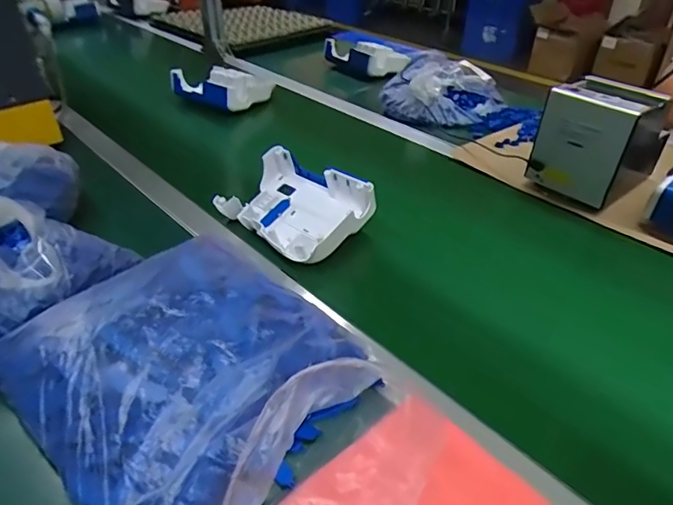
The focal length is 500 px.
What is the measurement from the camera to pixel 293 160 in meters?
0.727

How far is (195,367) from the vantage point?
429mm

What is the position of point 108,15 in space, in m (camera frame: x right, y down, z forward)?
(-0.714, -0.743, 1.579)

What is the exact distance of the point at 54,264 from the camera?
1.688 feet

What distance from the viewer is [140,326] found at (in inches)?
17.72

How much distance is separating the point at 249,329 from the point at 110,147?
516 millimetres

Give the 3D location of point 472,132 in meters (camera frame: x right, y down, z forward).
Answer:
(0.251, -0.221, 0.931)

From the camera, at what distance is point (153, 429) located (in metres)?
0.390

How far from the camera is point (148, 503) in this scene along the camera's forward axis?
34.7 cm

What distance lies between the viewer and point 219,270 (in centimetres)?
52.5

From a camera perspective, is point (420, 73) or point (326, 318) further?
point (420, 73)

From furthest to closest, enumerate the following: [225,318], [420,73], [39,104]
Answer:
[420,73] → [39,104] → [225,318]

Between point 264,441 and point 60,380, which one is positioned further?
point 60,380

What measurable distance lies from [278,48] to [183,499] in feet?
4.023

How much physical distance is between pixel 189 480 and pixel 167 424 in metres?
0.054

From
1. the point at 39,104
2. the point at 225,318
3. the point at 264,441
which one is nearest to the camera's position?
the point at 264,441

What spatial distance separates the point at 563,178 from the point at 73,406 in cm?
68.3

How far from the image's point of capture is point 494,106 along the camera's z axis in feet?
3.272

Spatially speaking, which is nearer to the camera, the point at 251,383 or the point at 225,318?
the point at 251,383

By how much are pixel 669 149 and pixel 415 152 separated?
469mm

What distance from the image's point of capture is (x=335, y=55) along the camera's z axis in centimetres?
121.5

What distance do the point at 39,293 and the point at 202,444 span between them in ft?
0.757

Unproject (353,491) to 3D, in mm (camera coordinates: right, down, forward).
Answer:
(13, 184, 387)
